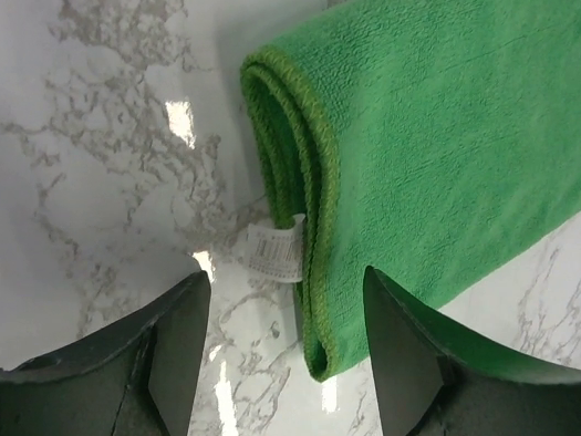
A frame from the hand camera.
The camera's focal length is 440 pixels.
Can you tell how far the point at <118, 14> is from the camera?
A) 76 mm B) 112 mm C) 164 mm
Answer: B) 112 mm
distance camera the glossy table at <73, 126>
A) 78 mm B) 115 mm
Answer: B) 115 mm
Give me the range from the camera to the point at <549, 47>.
A) 119 mm B) 179 mm
Answer: B) 179 mm
Going by depth from the camera, is the point at <500, 38> the nearer one relative to the point at <124, 128>?
A) No B) Yes
Answer: A) No
Length of the straight line joining the point at <500, 38> and the glossy table at <73, 126>?
A) 147 mm B) 97 mm C) 64 mm
Answer: A) 147 mm
What depth would a depth sensor at the camera report for the point at <205, 29>?
A) 124 mm B) 58 mm
Answer: A) 124 mm
